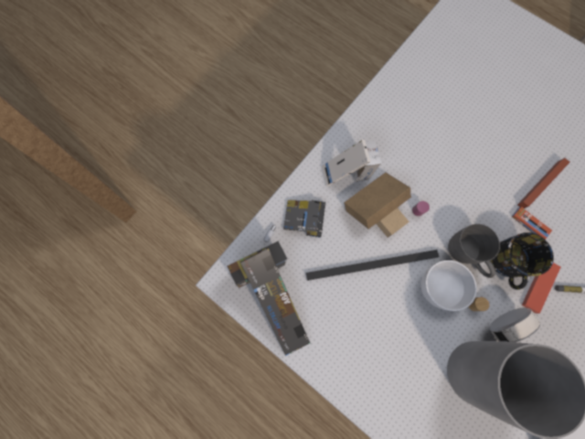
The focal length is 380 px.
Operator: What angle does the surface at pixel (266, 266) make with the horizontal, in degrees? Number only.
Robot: 32
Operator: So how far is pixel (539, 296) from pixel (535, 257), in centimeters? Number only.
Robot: 8.3
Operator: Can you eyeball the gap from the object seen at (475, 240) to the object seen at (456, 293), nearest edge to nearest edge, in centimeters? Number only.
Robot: 1.2
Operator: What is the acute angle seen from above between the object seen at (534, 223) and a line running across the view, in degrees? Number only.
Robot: 42
